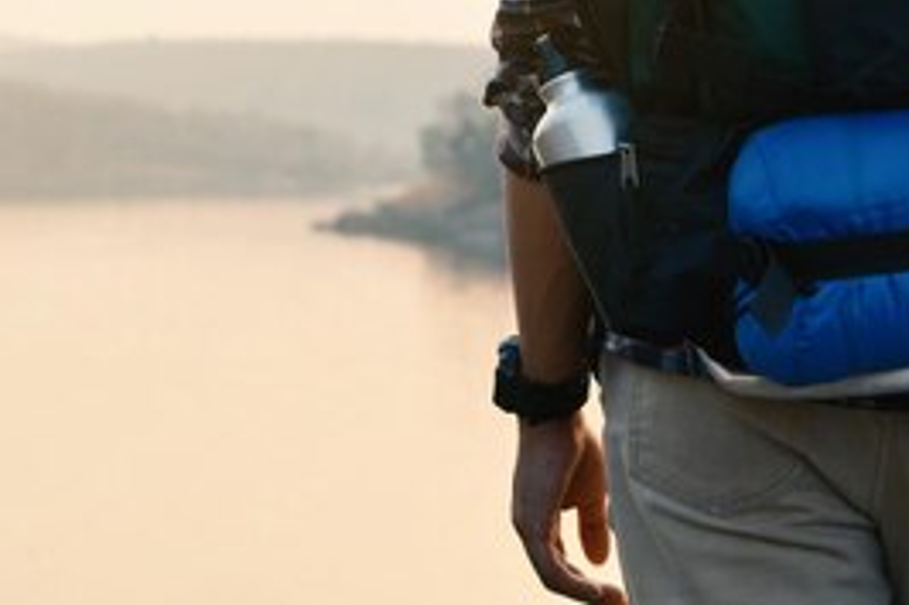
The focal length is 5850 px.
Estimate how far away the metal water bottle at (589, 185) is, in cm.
423.7
